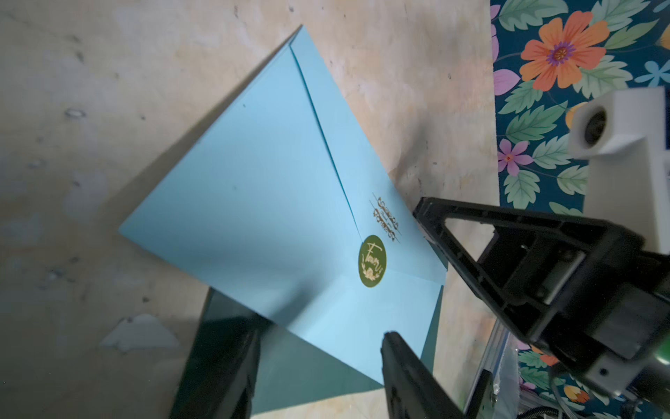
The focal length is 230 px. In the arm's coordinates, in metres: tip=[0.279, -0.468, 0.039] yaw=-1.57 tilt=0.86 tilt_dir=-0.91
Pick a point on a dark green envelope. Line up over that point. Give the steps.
Dark green envelope: pixel (301, 366)
Where the gripper would land: (297, 326)
Error right in the picture ≈ 0.004 m
Error up in the picture ≈ -0.019 m
Picture right, in the arm's axes = (cos(yaw), sin(yaw)) = (cos(-1.57), sin(-1.57)) = (0.001, -1.000)
Picture up, in the arm's axes = (-sin(yaw), cos(yaw)) = (1.000, 0.001)
Move = error right × picture right + error up × picture up = 0.004 × (0.001, -1.000) + (-0.019) × (1.000, 0.001) = (-0.019, -0.004) m
New position = tip + move = (0.279, -0.468) + (-0.019, -0.004) = (0.260, -0.472) m
Distance to move = √((-0.019)² + (-0.004)²) = 0.019 m
Lined up before the move (within 0.02 m)? 0.019 < 0.02, so yes
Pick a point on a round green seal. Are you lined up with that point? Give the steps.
Round green seal: pixel (372, 262)
Where the gripper would land: (297, 326)
Error right in the picture ≈ 0.057 m
Error up in the picture ≈ 0.020 m
Picture right, in the arm's axes = (cos(yaw), sin(yaw)) = (cos(-1.57), sin(-1.57)) = (0.001, -1.000)
Picture up, in the arm's axes = (-sin(yaw), cos(yaw)) = (1.000, 0.001)
Move = error right × picture right + error up × picture up = 0.057 × (0.001, -1.000) + 0.020 × (1.000, 0.001) = (0.020, -0.057) m
New position = tip + move = (0.279, -0.468) + (0.020, -0.057) = (0.299, -0.525) m
Distance to move = √(0.020² + (-0.057)²) = 0.060 m
Lined up (within 0.02 m)? 0.060 ≥ 0.02, so no
